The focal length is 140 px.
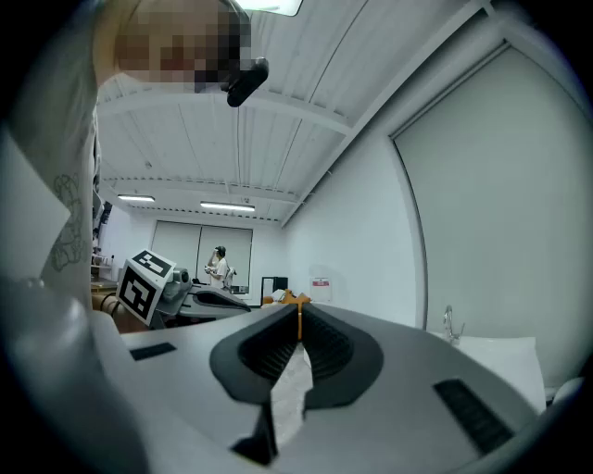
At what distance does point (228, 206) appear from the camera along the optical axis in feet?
9.38

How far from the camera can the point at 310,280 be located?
1.69 metres

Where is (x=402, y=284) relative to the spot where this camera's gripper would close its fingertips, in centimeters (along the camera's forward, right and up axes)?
(74.1, 76.0, -30.2)

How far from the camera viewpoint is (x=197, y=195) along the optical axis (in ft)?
9.94

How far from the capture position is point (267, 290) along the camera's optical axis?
3.64 metres

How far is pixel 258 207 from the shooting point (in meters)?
3.83

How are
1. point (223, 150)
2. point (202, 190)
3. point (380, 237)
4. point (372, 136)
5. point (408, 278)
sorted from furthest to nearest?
point (202, 190) > point (223, 150) > point (372, 136) > point (380, 237) > point (408, 278)

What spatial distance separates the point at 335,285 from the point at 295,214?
8.507 feet

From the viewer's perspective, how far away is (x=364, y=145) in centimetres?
134.5

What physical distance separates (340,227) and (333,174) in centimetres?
89.1

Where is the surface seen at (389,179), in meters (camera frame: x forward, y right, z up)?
(1.037, 0.786, 0.488)

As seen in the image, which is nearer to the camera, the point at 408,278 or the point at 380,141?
the point at 408,278

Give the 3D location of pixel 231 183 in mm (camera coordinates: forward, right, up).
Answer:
(2619, -1379, 1067)

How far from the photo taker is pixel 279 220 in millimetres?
4851

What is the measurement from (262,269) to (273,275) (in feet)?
1.31

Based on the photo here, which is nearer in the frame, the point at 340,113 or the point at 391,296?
the point at 391,296

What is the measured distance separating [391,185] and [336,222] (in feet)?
2.89

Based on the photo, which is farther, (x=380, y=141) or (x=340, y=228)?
(x=340, y=228)

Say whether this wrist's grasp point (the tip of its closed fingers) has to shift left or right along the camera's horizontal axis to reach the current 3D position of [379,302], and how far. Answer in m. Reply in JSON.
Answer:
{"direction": "right", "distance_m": 0.684}

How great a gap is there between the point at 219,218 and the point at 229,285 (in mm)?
2729

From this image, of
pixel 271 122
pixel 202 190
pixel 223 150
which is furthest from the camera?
pixel 202 190

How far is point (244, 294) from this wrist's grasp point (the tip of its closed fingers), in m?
4.79

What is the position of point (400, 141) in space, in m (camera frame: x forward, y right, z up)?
(1.044, 1.010, 0.935)

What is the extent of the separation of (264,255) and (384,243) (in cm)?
391.1

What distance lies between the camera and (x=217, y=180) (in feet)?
8.05

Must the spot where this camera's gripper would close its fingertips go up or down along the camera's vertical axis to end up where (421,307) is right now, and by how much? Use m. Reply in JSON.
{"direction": "down", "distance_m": 0.450}

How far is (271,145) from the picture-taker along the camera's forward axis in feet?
5.80
